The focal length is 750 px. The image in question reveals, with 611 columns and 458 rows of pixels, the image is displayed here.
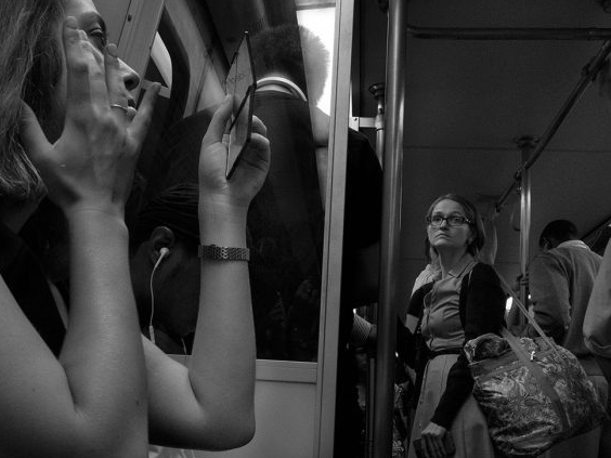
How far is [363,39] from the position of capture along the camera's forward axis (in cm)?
324

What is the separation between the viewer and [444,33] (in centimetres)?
347

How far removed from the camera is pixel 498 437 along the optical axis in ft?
7.03

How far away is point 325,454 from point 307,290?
38cm

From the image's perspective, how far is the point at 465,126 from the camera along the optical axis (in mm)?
6120

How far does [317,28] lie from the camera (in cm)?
185

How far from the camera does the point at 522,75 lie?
5216 millimetres

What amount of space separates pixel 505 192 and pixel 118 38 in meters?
6.42

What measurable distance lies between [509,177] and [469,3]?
3.32 metres

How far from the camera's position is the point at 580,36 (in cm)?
364

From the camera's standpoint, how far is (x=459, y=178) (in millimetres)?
7399

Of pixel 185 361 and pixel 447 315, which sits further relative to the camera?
pixel 447 315

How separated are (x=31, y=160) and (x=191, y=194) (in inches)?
34.0

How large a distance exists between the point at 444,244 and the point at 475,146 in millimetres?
4023

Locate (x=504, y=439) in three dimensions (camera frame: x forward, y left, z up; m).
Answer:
(2.13, -0.56, -0.59)

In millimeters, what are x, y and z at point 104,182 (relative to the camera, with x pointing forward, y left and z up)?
(797, 215, 50)

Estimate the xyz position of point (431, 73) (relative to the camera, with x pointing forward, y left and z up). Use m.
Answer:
(5.20, -0.88, 1.09)

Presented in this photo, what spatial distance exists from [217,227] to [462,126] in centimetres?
524

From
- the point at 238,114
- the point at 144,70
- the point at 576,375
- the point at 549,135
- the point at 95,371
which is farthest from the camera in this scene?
the point at 549,135

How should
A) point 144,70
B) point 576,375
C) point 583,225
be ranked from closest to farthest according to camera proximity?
point 144,70 → point 576,375 → point 583,225

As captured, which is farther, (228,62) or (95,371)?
(228,62)

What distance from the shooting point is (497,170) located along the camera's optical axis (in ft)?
23.4

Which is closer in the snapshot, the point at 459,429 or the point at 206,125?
the point at 206,125
